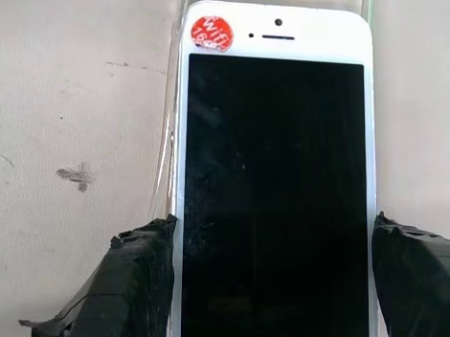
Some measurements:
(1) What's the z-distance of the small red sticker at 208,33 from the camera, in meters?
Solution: 0.100 meters.
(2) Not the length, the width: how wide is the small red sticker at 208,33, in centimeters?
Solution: 1.1 centimeters.
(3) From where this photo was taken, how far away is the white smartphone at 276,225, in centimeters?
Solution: 9.6 centimeters.
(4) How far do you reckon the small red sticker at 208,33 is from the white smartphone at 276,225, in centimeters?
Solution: 5.4 centimeters.
